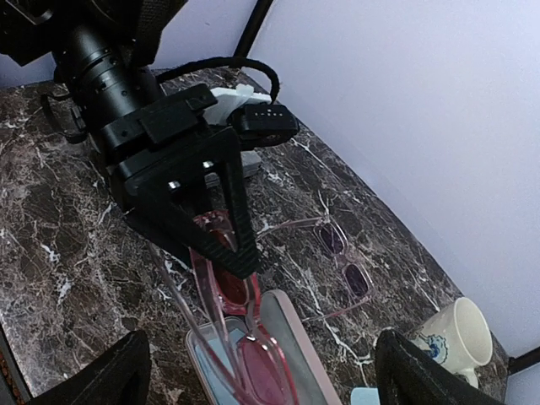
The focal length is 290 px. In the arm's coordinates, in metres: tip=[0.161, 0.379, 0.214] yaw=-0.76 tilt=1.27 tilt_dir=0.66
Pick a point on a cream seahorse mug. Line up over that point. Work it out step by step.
Cream seahorse mug: at (454, 337)
Where the gripper would land: (170, 396)
Offset right in the picture ≈ 0.268 m
Offset up in the picture ≈ 0.042 m
Picture right, in the arm's axes = (cos(yaw), sin(yaw)) = (cos(-0.76), sin(-0.76)) = (0.725, -0.689)
Picture up, in the arm's axes = (-sin(yaw), cos(yaw)) = (0.689, 0.725)
Move = offset right × picture right + offset up × picture up = 0.268 × (0.725, -0.689) + 0.042 × (0.689, 0.725) = (0.223, -0.154) m
Goal = tip + move = (0.161, 0.379) + (0.223, -0.154) = (0.384, 0.225) m
Distance to move = √(0.223² + (-0.154)²) = 0.271 m
Lined up to begin with (within 0.02 m)? 0.271 ≥ 0.02, so no
